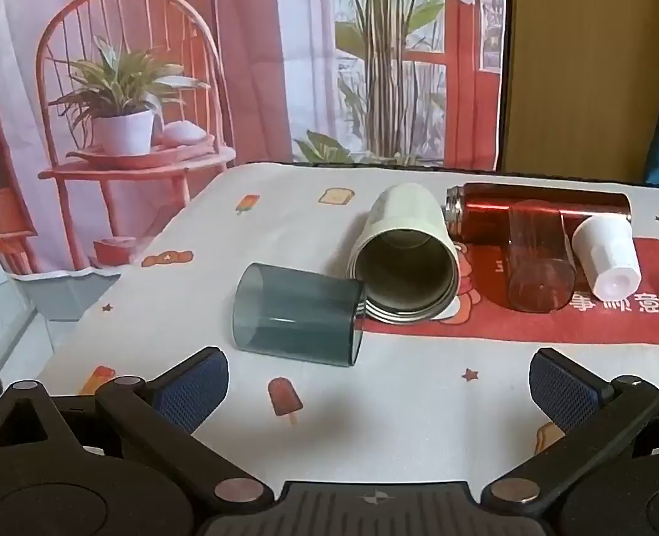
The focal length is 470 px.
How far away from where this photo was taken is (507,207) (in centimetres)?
44.0

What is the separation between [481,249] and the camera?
1.542ft

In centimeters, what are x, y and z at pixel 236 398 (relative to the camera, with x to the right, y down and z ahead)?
(-7.1, 9.9, 34.2)

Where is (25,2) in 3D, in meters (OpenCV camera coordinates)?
(-0.614, -0.495, 0.662)

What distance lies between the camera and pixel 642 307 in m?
0.370

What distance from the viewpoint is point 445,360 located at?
0.354 metres

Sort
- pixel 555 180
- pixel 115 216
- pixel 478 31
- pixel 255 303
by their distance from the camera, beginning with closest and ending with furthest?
pixel 255 303, pixel 555 180, pixel 478 31, pixel 115 216

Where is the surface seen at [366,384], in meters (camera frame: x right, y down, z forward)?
(0.027, 0.087, 0.344)

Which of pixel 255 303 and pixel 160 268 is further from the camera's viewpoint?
pixel 160 268

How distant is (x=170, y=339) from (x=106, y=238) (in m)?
0.699

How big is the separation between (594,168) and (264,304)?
60.8 centimetres

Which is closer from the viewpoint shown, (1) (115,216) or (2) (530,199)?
(2) (530,199)

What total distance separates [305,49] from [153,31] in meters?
0.278

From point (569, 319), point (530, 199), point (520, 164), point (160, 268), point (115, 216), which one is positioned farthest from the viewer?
point (115, 216)

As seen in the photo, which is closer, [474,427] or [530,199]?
[474,427]

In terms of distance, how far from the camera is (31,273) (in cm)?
104.2

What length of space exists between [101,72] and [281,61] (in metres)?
0.350

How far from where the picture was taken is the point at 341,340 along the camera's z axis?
32.8 centimetres

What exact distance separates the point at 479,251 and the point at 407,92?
413 millimetres

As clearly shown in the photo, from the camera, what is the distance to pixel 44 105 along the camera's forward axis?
79.2 centimetres

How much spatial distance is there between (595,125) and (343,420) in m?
0.613

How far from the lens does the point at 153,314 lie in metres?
0.427

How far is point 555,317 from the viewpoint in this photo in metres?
0.378
